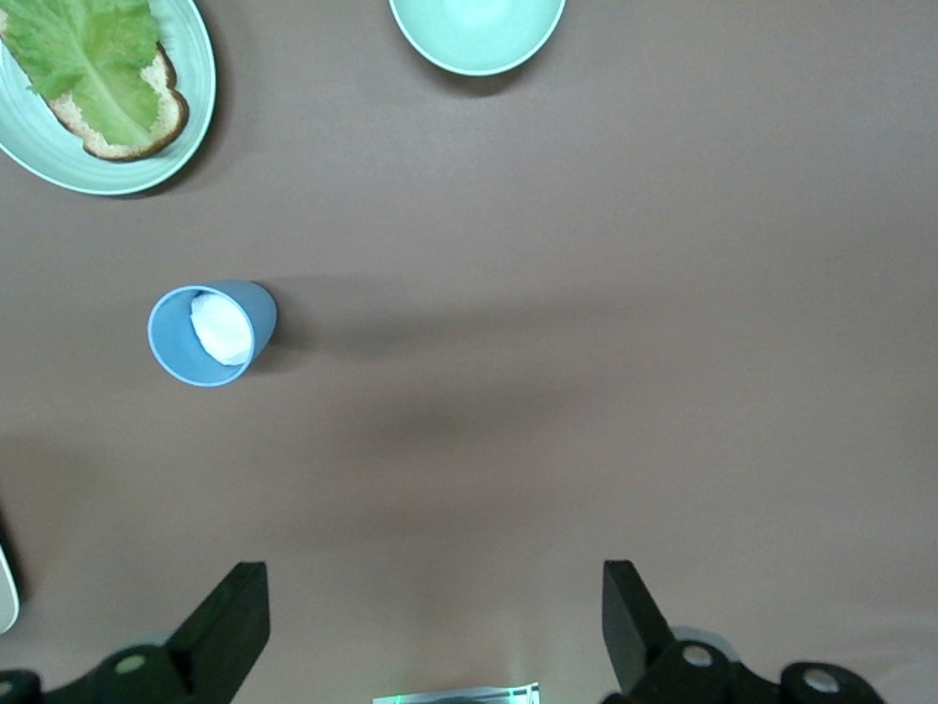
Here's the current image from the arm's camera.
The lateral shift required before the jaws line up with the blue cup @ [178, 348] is 0.228 meters to the left.
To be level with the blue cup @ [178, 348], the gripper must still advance 0.294 meters.
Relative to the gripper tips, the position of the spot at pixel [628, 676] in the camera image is lower.
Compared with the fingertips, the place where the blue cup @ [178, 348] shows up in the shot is higher.
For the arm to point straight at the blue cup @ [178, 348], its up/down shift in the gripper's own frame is 0.045 meters up.
